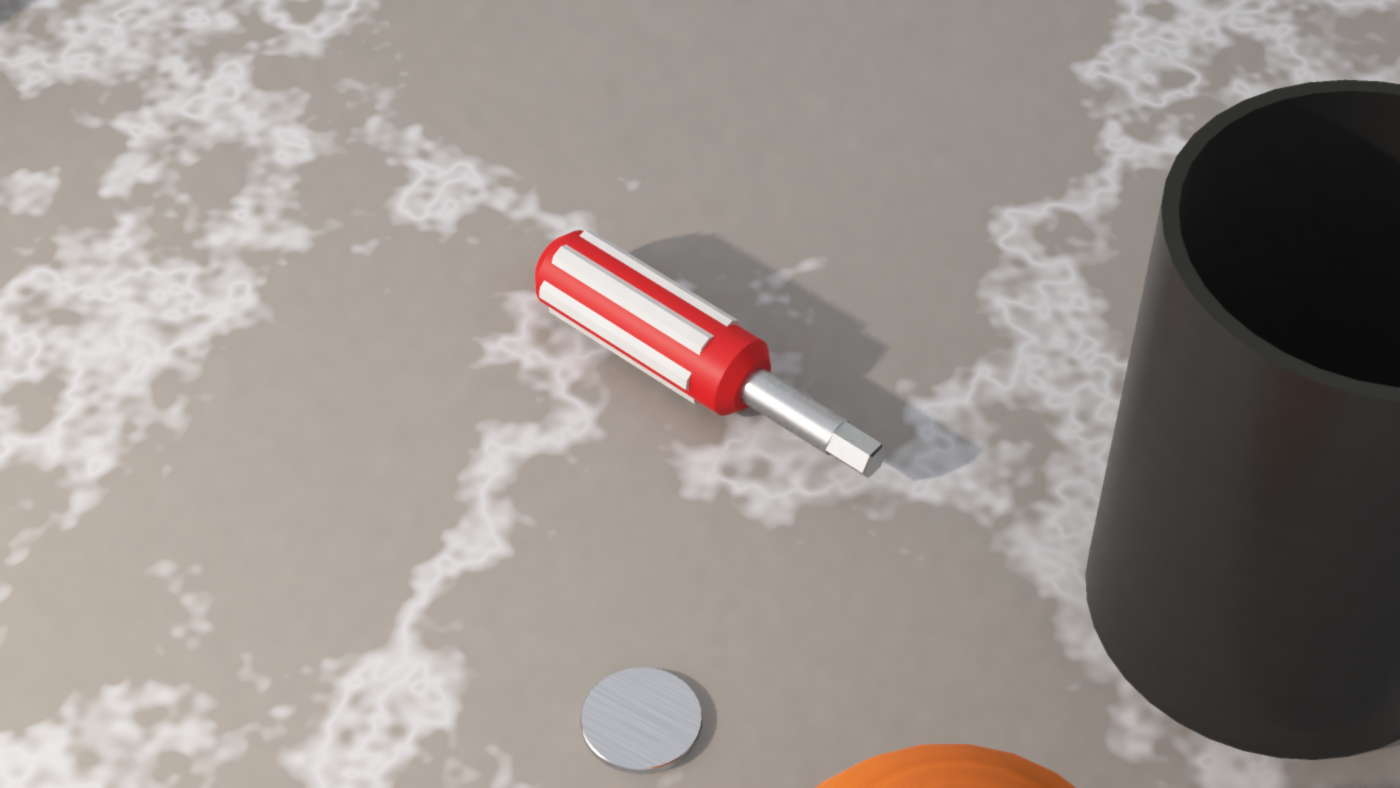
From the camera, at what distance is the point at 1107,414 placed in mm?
538

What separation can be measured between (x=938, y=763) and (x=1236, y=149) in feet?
0.421

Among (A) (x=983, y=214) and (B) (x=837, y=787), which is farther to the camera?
(A) (x=983, y=214)

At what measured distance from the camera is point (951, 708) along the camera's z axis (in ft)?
1.600

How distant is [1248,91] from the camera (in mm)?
607

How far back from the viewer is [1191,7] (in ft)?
2.057

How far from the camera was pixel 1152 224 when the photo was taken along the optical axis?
57.6 centimetres

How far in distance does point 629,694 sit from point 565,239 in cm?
11.0

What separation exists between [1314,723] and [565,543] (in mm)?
153

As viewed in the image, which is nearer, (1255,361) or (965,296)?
(1255,361)

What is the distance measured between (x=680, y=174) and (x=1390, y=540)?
8.42 inches

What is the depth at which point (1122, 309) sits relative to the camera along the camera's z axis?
55.8 cm

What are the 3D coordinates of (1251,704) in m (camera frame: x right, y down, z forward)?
(0.104, 0.059, 0.470)

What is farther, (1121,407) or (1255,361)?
(1121,407)

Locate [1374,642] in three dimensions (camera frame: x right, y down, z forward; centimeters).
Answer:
(12.2, 4.5, 45.2)

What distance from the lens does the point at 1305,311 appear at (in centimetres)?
49.4

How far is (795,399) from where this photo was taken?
52.1 cm

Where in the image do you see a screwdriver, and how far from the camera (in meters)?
[685,342], 0.526 meters
